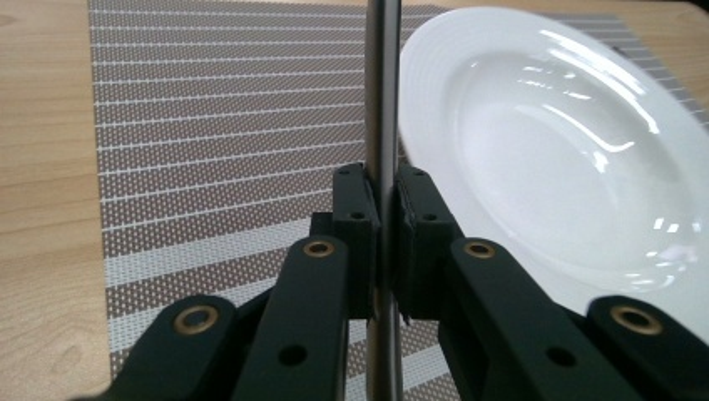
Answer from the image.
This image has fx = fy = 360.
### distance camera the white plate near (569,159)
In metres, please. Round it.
It's roughly 0.22 m from the lens.

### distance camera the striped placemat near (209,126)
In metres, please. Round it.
It's roughly 0.17 m from the lens.

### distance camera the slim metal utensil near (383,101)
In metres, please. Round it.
It's roughly 0.09 m from the lens.

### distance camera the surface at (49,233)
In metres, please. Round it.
It's roughly 0.13 m from the lens.

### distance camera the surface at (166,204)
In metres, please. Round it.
It's roughly 0.15 m from the lens.

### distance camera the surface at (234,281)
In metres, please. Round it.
It's roughly 0.14 m from the lens.

